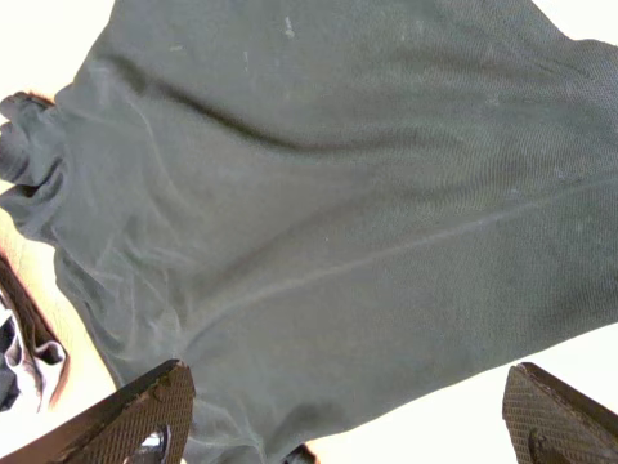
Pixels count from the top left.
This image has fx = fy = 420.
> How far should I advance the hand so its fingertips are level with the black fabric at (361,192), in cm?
18.0
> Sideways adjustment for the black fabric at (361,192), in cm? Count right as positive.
+0.7
